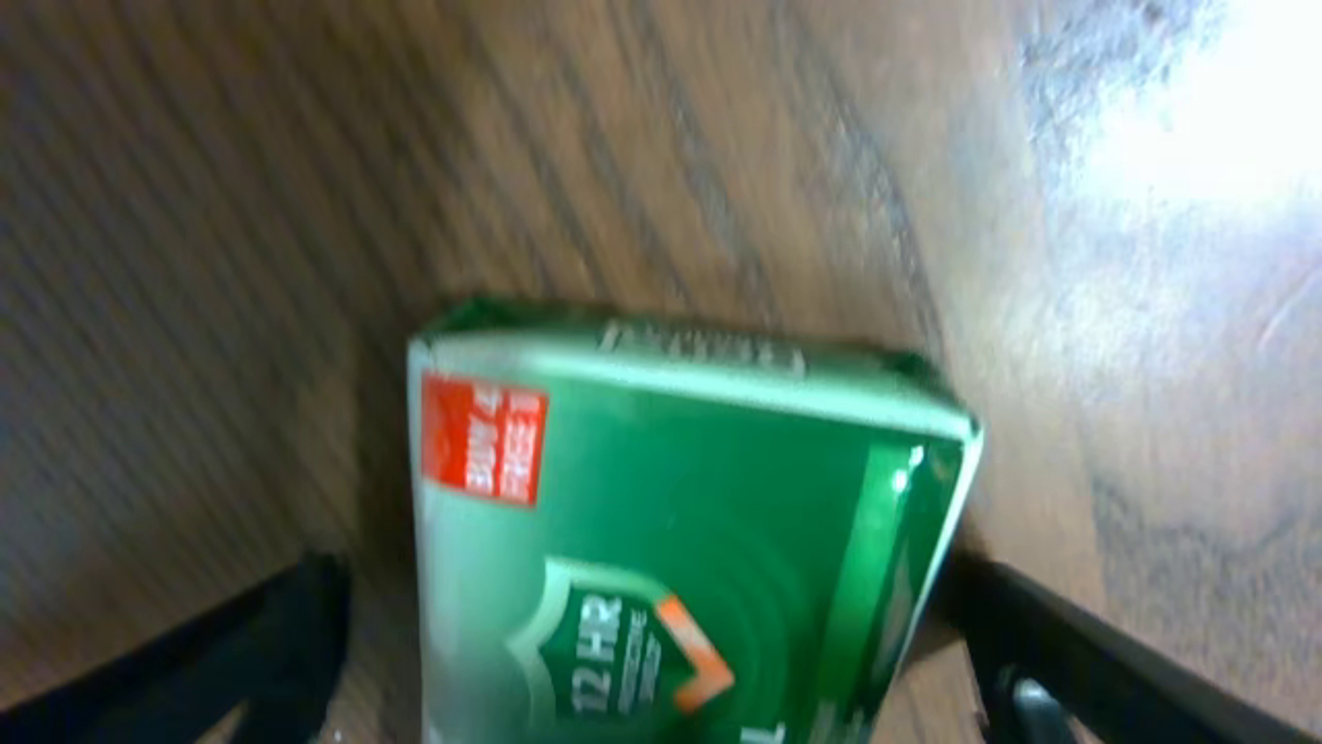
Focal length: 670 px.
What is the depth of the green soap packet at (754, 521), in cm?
6.6
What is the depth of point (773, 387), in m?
0.062
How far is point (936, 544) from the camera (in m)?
0.064
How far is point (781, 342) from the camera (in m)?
0.078
